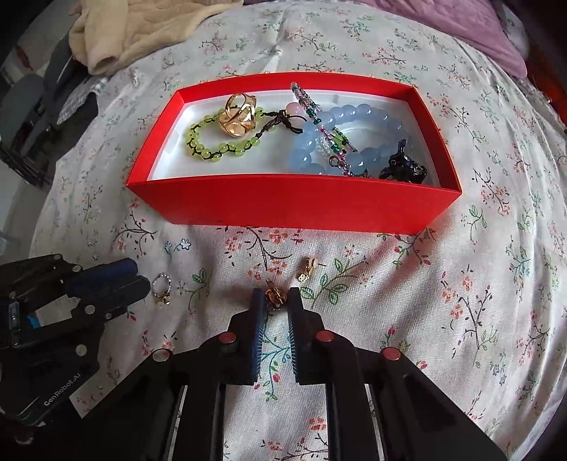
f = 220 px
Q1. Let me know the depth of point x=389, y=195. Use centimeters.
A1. 9.1 centimeters

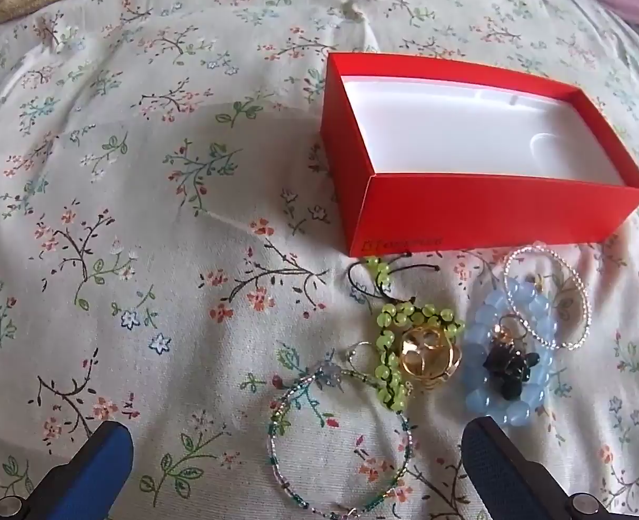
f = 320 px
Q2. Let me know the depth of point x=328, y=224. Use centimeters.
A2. 19.7 centimeters

